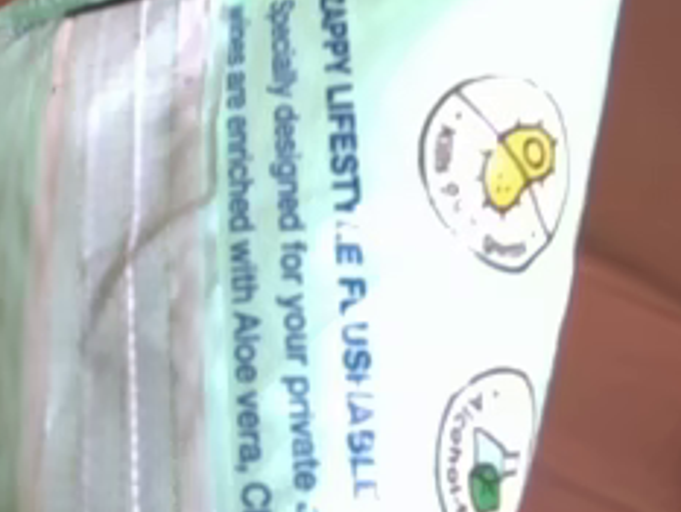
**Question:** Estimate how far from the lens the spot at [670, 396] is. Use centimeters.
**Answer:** Maybe 67.5 cm.

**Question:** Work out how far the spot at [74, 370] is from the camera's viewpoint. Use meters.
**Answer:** 0.063 m, roughly.

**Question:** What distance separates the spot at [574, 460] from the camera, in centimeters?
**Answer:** Maybe 61.6 cm.

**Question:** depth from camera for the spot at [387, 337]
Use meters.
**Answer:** About 0.065 m from the camera.

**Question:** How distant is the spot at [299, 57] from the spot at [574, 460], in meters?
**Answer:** 0.585 m or so.

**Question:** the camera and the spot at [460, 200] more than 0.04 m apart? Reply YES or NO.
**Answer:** YES

